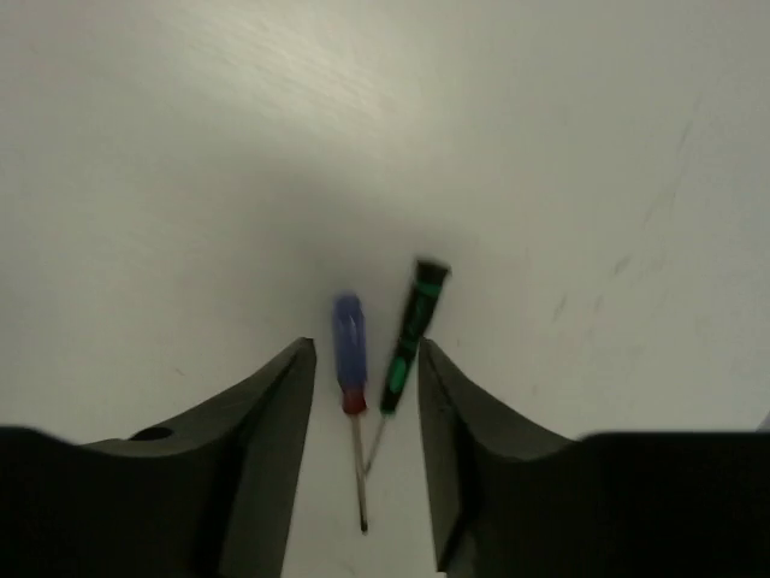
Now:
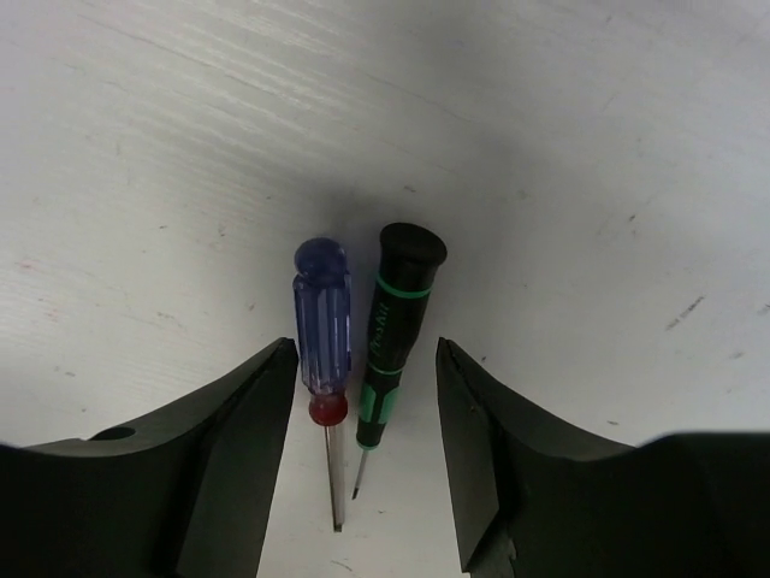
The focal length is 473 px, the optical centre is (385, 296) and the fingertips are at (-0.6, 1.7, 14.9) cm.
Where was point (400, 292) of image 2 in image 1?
[432, 287]
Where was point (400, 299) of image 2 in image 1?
[427, 296]
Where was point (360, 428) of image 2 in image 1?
[385, 398]
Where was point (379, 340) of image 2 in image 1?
[413, 322]
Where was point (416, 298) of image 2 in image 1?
[436, 293]
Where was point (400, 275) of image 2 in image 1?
[433, 276]
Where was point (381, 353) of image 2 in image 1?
[413, 332]
